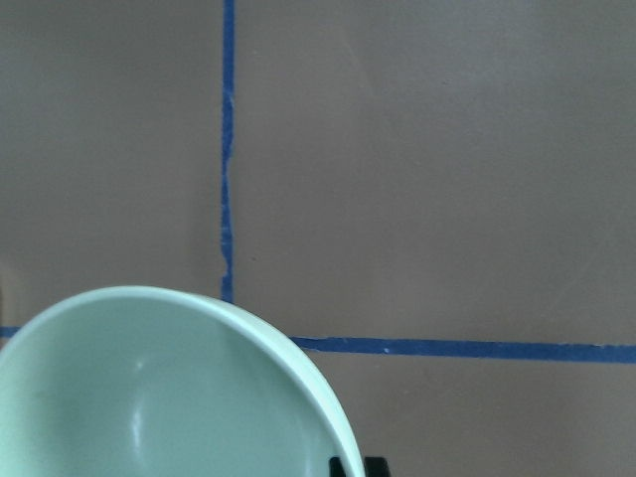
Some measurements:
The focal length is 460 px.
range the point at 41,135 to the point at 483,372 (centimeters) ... 39.9
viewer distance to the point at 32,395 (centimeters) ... 17.9
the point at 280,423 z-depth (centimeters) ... 18.5
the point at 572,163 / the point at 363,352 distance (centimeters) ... 16.9
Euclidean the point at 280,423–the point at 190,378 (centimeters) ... 4.1
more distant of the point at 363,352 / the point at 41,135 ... point at 41,135
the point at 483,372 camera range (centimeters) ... 27.2
